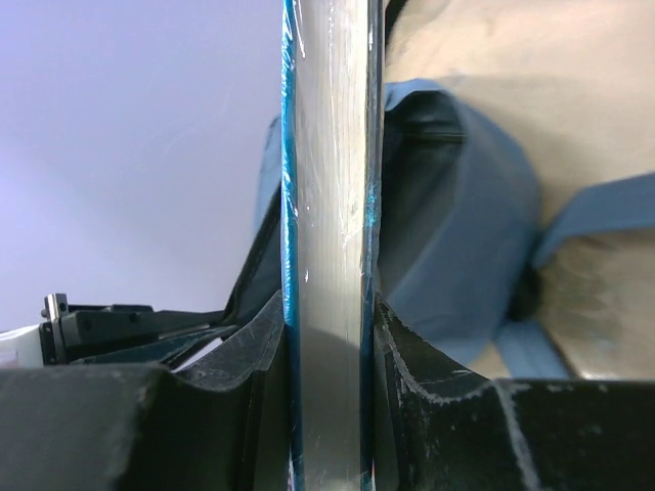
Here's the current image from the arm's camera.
Is the spot at pixel <159, 283> nearer the camera than the spot at pixel <546, 315> is? Write 1 for yes and 0 for no. Answer: 0
Depth of the spot at pixel <261, 250> from the viewer? Measure in centimeters. Round it. Answer: 30
If you measured from the camera, how much farther would the spot at pixel <60, 224> be than the spot at pixel <278, 330>? Measure in centimeters. Round it. Answer: 50
What's the 3D distance the spot at pixel <261, 250> to the spot at pixel <546, 315>? Measure in centimeters. Round it. Answer: 24
What is the depth value of the spot at pixel <100, 25>? Measure in centimeters. Round it. Answer: 57
How long would a straight line from the spot at pixel <100, 25> to the spot at pixel <159, 283> be? Measure in centimeters. Round it. Answer: 40
Please give distance of the spot at pixel <278, 330> from the spot at pixel <182, 44>. Measure in centimeters. Round it. Answer: 67
What's the z-distance of the spot at pixel <182, 44> from the camera? Measure in centimeters. Round it. Answer: 63
